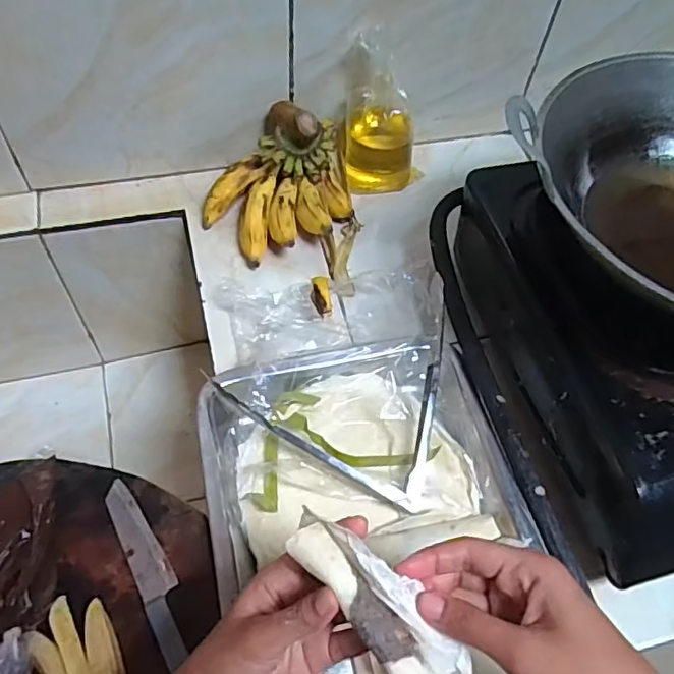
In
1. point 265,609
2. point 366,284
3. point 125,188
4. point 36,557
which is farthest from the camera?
point 125,188

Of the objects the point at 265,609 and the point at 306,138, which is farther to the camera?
the point at 306,138

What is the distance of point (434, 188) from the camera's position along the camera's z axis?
0.744 m

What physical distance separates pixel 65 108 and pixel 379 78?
32.2cm

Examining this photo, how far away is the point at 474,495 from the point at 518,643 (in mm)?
237

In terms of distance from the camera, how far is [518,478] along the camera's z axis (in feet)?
1.609

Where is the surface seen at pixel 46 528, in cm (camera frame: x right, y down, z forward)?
(-21.5, 14.2, 44.5)

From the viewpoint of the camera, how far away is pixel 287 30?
0.595 meters

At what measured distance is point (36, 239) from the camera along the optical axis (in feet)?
2.188

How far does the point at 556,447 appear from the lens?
0.511 metres

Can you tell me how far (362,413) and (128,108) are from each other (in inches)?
15.67

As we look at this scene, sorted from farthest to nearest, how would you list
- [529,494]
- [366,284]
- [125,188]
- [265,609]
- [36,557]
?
1. [125,188]
2. [366,284]
3. [529,494]
4. [36,557]
5. [265,609]

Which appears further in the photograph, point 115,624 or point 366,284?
point 366,284

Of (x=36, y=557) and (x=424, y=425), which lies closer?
(x=36, y=557)

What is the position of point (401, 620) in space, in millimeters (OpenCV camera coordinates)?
(32, 140, 297)

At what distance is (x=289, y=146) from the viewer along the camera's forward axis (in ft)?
2.118

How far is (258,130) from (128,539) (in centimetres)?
45.4

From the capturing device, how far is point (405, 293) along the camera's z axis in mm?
618

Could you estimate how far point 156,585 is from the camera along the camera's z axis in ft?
1.460

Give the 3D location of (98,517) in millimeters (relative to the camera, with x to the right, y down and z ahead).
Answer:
(-188, 142, 474)

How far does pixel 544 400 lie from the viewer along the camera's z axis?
0.522 m

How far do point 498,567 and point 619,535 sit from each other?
0.197 m

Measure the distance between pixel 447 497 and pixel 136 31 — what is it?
0.500 m
